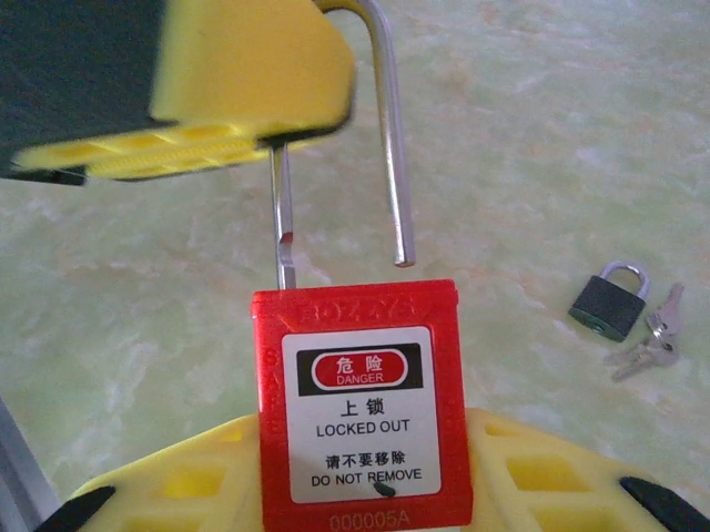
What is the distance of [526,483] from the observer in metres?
0.07

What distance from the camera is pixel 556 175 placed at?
316 mm

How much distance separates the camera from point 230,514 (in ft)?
0.20

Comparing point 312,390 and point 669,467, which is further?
point 669,467

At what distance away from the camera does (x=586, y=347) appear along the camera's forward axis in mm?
244

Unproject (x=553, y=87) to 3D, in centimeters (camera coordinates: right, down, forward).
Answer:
(16.9, -15.6, 37.1)

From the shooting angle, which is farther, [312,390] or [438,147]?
[438,147]

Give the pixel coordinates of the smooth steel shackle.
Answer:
(394,144)

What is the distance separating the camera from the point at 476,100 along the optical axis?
14.66 inches

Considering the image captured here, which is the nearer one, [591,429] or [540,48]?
[591,429]

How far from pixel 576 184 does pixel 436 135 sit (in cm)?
11.4

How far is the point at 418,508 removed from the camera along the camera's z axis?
0.246 ft

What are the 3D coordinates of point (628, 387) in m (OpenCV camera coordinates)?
(0.145, 0.065, 0.229)

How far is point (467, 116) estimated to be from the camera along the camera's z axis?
14.25 inches

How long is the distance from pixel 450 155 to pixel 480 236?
8.2cm

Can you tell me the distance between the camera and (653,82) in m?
0.36

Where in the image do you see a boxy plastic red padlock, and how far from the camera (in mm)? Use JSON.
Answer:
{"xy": [361, 377], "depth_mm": 78}

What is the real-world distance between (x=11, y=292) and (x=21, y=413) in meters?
0.10

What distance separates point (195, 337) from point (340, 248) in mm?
111
